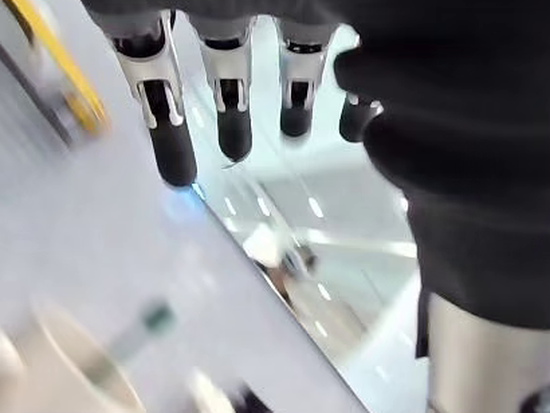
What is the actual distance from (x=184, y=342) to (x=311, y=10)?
1.769 feet

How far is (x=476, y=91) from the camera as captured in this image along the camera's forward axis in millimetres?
49

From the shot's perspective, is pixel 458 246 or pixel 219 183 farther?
pixel 219 183

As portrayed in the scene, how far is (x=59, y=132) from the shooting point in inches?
19.51

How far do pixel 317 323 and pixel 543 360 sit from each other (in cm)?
57.6

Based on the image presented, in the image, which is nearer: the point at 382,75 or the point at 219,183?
the point at 382,75

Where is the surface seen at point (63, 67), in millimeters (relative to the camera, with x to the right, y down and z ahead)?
(-212, -139, 403)

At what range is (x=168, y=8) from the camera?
0.084m

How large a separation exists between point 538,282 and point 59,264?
0.526 meters

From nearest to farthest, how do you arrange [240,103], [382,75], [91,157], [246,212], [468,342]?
[382,75], [468,342], [240,103], [91,157], [246,212]

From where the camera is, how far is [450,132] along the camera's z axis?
0.184 feet

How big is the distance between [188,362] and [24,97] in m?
0.393

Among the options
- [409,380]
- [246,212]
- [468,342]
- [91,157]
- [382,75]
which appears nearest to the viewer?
[382,75]

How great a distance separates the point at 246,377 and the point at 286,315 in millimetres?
101

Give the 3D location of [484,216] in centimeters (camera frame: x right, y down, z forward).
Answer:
(3.2, 0.2, 6.1)

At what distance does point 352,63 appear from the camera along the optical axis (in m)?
0.062

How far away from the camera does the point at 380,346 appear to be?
0.684 meters

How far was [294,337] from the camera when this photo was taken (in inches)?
24.26

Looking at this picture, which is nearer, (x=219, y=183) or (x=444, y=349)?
(x=444, y=349)

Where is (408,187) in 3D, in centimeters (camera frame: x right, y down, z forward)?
(2.2, -0.3, 6.7)

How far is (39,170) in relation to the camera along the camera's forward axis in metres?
0.492

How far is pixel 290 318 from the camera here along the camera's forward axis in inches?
24.29

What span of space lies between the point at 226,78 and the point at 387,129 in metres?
0.104
